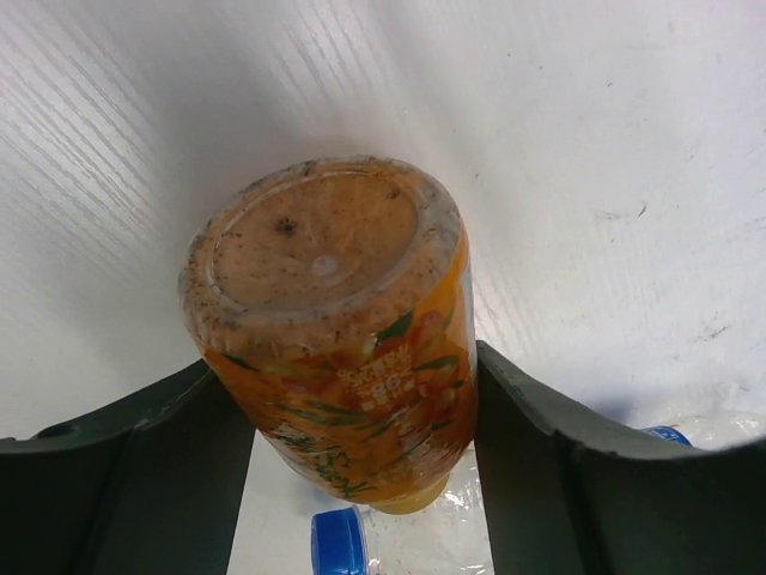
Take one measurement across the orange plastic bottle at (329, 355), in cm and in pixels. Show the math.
Actual size ≈ 8.6 cm
Opposite edges: (317, 160), (339, 496)
Size in the image = √((339 − 317)² + (496 − 160)²) = 337 px
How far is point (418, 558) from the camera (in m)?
0.26
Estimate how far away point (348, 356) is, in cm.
8.4
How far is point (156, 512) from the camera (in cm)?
7.8
